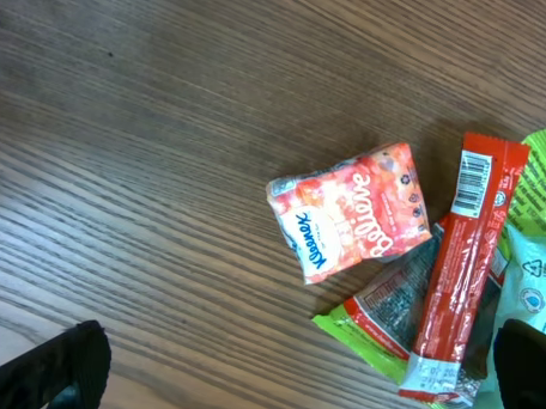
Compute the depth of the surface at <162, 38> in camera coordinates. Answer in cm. 19.3
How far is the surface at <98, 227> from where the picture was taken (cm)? 22.5
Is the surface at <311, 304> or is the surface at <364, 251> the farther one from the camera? surface at <311, 304>
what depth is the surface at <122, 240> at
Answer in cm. 22.7
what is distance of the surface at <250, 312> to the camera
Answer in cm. 24.4
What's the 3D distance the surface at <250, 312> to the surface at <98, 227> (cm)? 10.1
